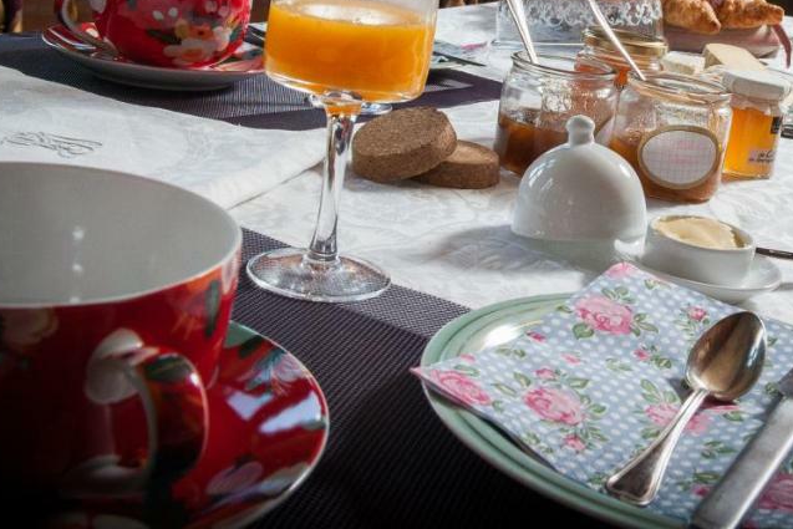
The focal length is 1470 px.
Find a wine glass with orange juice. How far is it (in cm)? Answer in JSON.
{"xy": [350, 49], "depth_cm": 80.5}
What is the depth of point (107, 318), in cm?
53.6
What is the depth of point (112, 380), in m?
0.54
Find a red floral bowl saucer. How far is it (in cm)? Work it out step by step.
Location: (152, 74)
Endpoints: (44, 41), (262, 72)
Apparent size = √((262 - 44)² + (72 - 41)²) = 220 px
Physical size ≈ 16.1 cm
Distance = focal length · physical size / apparent size = 1470 · 16.1 / 220 = 107.6 cm
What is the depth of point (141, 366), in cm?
53.6
